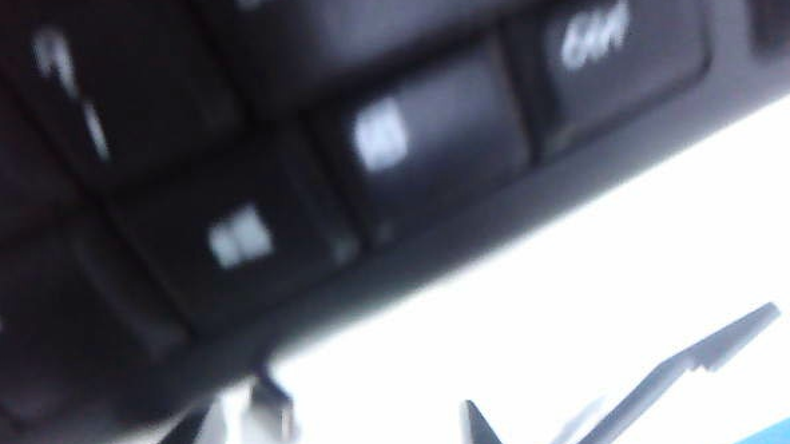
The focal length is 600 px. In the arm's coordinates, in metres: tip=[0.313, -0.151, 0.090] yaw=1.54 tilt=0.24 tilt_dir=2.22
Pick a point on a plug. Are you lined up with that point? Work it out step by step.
Plug: pixel (270, 405)
Going straight down, the gripper lands at: (332, 379)
Offset right in the picture ~ -0.010 m
Offset up in the picture ~ 0.000 m
Picture right, in the arm's axes = (cos(yaw), sin(yaw)) = (cos(1.54), sin(1.54)) = (0.031, 1.000)
Picture up, in the arm's axes = (-sin(yaw), cos(yaw)) = (-1.000, 0.031)
Move = offset right * picture right + offset up * picture up = -0.010 * (0.031, 1.000) + 0.000 * (-1.000, 0.031) = (0.000, -0.010) m
New position = tip + move = (0.313, -0.151) + (0.000, -0.010) = (0.313, -0.161) m
Distance to move = sqrt(0.000**2 + (-0.010)**2) = 0.010 m
Lined up (within 0.02 m)? 0.010 < 0.02, so yes
